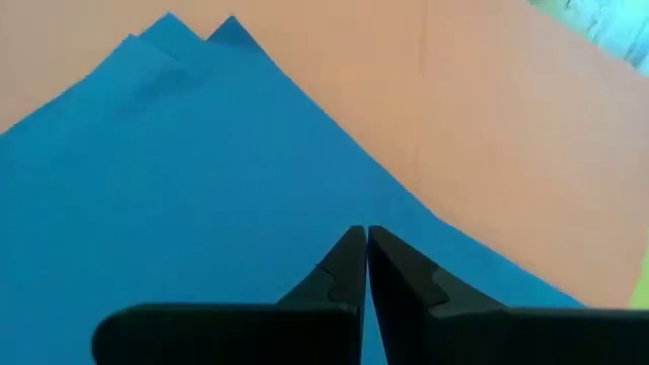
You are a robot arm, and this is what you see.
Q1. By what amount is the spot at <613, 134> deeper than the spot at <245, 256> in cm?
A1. ~5.6 cm.

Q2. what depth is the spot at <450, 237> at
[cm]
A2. ~18.5 cm.

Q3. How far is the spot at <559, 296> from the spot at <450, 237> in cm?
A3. ~7.1 cm.

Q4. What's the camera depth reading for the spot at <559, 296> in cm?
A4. ~18.6 cm.

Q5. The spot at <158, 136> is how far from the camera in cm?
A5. ~17.5 cm.

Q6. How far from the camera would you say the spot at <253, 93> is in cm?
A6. ~19.1 cm.

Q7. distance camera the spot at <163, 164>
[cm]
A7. ~17.1 cm.

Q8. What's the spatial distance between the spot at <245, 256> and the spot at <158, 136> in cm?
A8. ~8.0 cm.

